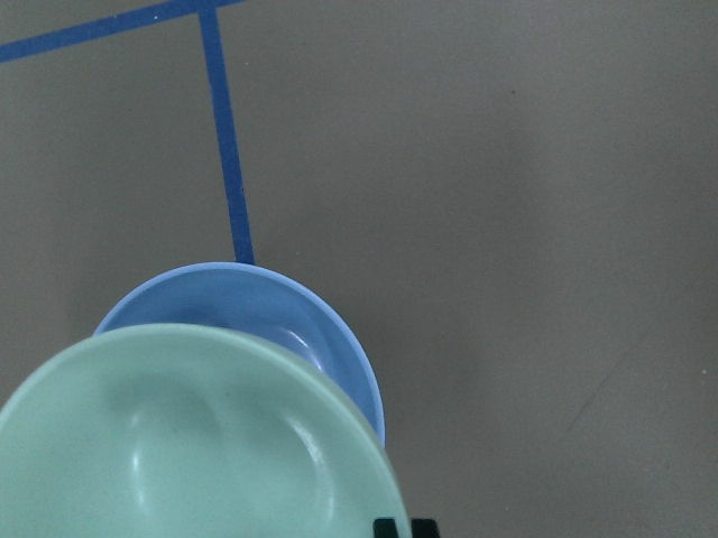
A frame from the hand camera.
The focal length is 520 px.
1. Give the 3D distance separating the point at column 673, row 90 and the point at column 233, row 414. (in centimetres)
The distance is about 24.2 cm.
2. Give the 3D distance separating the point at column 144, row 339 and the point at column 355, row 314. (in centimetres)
The distance is about 11.2 cm.
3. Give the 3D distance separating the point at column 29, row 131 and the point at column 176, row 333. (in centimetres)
The distance is about 19.3 cm.
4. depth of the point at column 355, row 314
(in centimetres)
It's roughly 26.3 cm from the lens.
